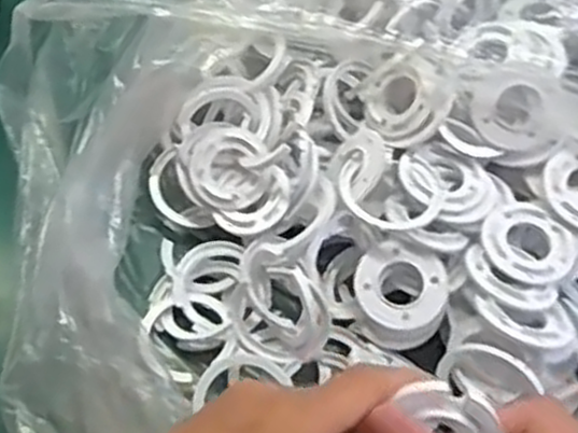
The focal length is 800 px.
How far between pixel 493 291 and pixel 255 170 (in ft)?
0.43

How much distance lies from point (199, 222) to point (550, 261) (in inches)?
7.14

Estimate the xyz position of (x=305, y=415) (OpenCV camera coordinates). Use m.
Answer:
(0.005, 0.074, 0.313)

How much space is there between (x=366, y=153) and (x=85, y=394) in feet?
0.61

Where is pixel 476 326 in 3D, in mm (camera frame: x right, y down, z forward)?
(87, 52, 405)

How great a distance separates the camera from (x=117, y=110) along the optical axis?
425mm

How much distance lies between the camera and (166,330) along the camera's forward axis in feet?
1.40

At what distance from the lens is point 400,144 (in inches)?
17.07

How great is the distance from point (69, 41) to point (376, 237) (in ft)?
0.73

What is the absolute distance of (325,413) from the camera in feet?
1.03

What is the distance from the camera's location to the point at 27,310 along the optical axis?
39.7 cm

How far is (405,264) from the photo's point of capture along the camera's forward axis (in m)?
0.43

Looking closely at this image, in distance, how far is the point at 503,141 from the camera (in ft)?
1.42

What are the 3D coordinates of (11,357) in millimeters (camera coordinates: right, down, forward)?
(-139, 70, 391)

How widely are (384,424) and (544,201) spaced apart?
6.63 inches

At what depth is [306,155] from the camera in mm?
424

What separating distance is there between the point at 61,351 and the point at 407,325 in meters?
0.17

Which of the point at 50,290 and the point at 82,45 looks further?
the point at 82,45

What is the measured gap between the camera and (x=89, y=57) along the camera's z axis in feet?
1.56
